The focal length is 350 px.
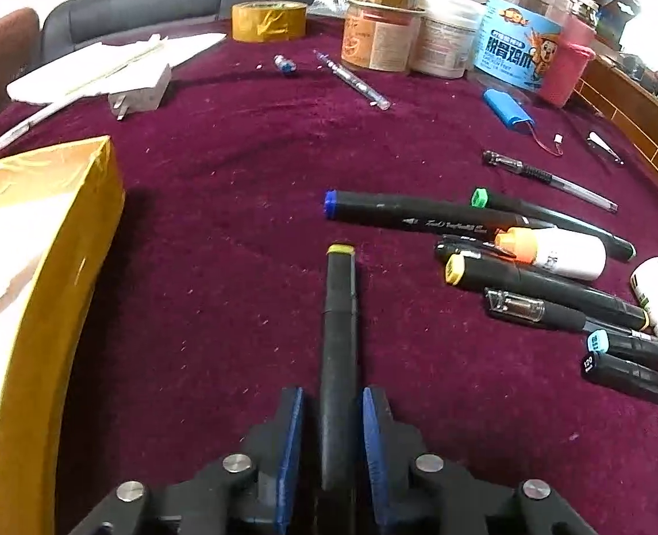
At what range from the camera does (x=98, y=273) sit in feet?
0.482

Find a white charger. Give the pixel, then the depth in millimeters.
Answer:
(141,97), 253 millimeters

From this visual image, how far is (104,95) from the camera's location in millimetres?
289

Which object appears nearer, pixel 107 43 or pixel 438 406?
pixel 438 406

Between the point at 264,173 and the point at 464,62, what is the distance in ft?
1.044

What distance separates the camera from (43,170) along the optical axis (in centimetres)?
15.9

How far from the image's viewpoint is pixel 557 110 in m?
0.368

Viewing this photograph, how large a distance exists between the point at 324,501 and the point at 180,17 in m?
1.486

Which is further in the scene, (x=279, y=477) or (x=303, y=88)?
(x=303, y=88)

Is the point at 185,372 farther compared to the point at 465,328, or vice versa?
the point at 465,328

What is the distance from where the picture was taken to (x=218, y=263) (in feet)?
0.530

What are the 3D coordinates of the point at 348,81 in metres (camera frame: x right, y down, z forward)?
(0.018, -0.180, 0.309)

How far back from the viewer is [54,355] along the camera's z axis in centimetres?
10.2

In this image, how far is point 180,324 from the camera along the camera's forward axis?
0.456 ft

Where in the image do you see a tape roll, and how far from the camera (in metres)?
(270, 20), 0.387 metres

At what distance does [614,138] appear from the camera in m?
0.352

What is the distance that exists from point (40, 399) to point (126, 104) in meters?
0.263

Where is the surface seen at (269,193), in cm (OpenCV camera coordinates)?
(-3.3, -4.2, 19.6)

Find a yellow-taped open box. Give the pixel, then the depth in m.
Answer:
(34, 284), 0.095 m

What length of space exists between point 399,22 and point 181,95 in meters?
0.224
